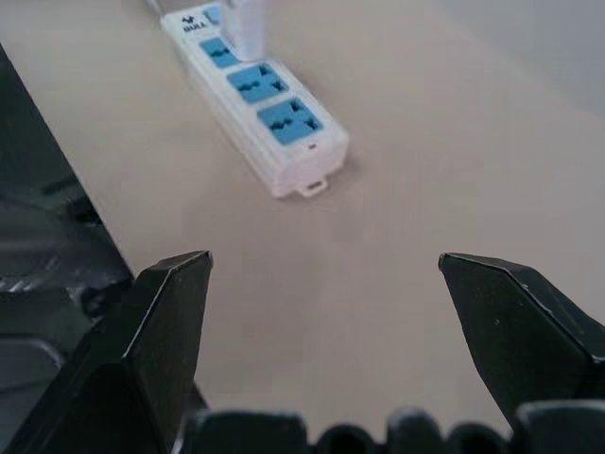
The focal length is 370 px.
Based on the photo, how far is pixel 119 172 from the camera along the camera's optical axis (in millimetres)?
243

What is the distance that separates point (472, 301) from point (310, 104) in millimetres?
198

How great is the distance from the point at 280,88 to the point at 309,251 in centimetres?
11.9

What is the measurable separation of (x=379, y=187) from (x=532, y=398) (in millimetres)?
203

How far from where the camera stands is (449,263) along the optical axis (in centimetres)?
10.0

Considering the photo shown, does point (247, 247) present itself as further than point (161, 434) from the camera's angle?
Yes

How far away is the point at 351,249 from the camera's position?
234 mm

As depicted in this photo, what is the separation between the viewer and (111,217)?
0.23m

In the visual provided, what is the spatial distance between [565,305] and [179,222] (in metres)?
0.20

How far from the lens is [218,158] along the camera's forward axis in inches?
10.13

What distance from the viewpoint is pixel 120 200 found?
0.23 meters

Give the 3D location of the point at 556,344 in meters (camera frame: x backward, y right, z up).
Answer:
(-0.062, 0.044, -0.020)

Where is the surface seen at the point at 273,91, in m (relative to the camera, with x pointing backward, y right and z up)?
(-0.256, -0.016, 0.093)

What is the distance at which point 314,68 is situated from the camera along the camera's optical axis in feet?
1.03

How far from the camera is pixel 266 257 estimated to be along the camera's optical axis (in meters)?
0.22

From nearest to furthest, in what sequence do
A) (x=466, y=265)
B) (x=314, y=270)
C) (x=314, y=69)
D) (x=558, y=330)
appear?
(x=558, y=330) < (x=466, y=265) < (x=314, y=270) < (x=314, y=69)

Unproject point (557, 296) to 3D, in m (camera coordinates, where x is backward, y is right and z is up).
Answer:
(-0.068, 0.048, -0.013)

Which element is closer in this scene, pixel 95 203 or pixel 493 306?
pixel 493 306

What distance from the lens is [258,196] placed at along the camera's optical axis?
246mm

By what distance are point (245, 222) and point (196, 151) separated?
6.6 cm

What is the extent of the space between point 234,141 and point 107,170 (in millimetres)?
86

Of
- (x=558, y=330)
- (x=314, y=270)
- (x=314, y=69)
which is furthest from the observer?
(x=314, y=69)

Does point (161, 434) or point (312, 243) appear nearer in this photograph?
point (161, 434)
